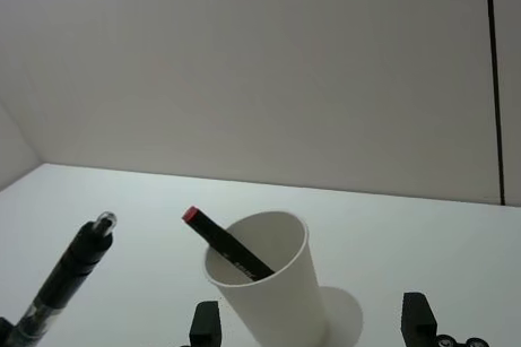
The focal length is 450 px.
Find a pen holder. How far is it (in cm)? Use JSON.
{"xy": [281, 310], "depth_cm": 33.8}
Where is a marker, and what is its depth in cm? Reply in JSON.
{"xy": [220, 241], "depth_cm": 36.3}
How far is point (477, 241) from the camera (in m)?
0.452
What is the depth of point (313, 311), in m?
0.373
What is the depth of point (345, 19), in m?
0.439
